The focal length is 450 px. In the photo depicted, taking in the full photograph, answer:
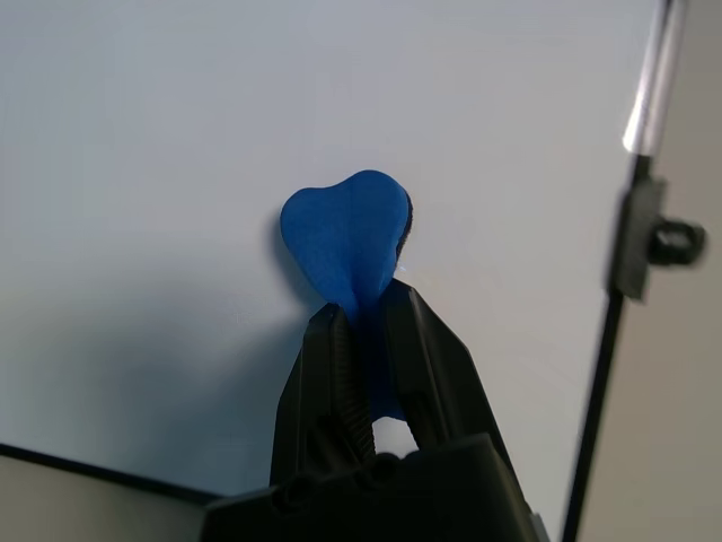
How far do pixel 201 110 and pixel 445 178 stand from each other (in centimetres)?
8.5

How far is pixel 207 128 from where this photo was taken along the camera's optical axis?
14.8 cm

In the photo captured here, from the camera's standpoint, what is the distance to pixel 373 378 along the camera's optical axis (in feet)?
0.406

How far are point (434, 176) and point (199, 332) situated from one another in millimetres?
97

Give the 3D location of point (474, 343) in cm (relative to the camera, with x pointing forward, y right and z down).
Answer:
(15.3, 4.1, 2.5)

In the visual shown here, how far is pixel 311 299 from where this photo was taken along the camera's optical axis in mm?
152

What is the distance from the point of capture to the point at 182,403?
0.156 meters

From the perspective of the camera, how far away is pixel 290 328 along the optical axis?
153 millimetres

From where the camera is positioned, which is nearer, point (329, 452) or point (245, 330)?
point (329, 452)

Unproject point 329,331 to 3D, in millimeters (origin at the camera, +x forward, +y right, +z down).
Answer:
(107, -6, 15)

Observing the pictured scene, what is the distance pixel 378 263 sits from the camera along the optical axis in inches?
4.95

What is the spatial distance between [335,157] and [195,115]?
0.049 meters

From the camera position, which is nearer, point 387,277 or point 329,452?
point 329,452

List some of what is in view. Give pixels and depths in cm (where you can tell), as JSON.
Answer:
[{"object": "eraser", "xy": [344, 230], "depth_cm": 13.0}, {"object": "black knob", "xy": [660, 243]}]

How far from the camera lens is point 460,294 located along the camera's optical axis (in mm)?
152

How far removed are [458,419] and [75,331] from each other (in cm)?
13.9

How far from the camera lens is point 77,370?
0.509 feet
